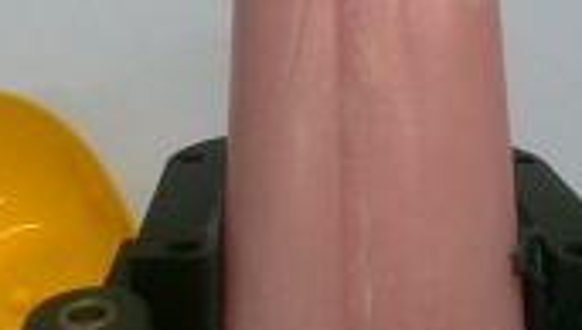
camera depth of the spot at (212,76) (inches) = 10.1
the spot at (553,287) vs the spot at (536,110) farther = spot at (536,110)
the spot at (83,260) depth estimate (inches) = 7.5
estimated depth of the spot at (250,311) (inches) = 3.2
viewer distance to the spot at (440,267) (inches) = 3.1
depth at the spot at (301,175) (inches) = 3.2
